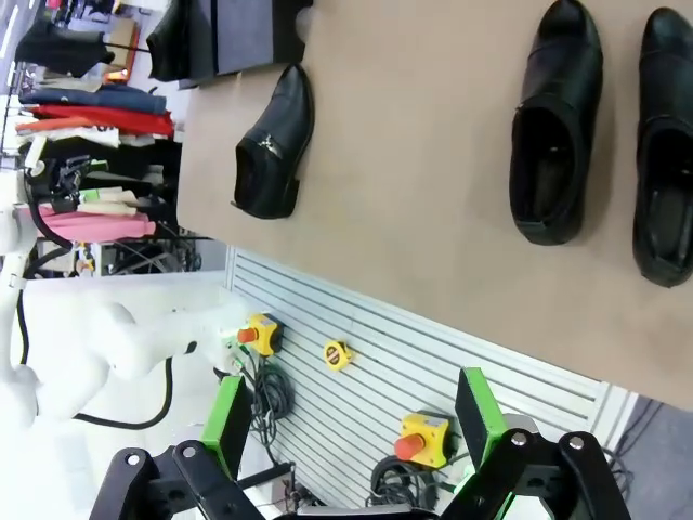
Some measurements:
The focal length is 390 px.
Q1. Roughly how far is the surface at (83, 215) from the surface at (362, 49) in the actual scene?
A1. 64.3 inches

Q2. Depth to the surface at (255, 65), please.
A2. 25.5 inches

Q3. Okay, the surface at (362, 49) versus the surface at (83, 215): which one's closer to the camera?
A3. The surface at (362, 49)

